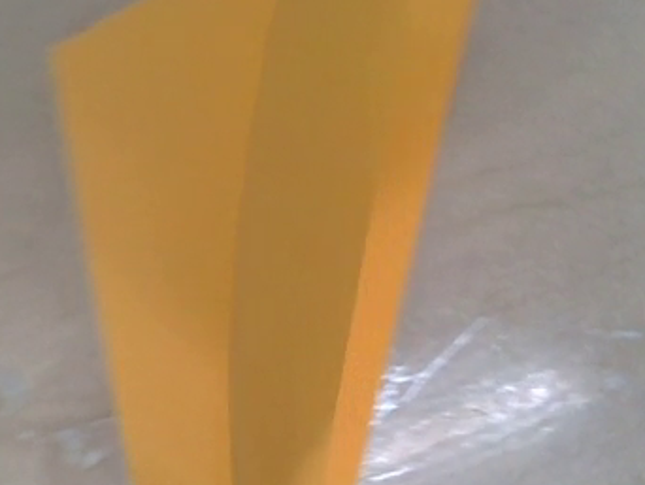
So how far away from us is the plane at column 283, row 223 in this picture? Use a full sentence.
The plane at column 283, row 223 is at a depth of 14.4 centimetres.
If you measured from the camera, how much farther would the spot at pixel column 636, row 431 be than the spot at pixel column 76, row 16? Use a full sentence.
The spot at pixel column 636, row 431 is farther from the camera than the spot at pixel column 76, row 16 by 2.5 centimetres.
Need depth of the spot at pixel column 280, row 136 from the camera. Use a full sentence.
From where the picture was taken, the spot at pixel column 280, row 136 is about 14.1 centimetres away.
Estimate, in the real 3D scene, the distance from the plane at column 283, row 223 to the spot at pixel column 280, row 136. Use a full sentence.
The vector from the plane at column 283, row 223 to the spot at pixel column 280, row 136 has a length of 1.6 centimetres.
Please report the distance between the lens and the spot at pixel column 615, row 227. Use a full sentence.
The spot at pixel column 615, row 227 appears at a camera distance of 15.2 centimetres.
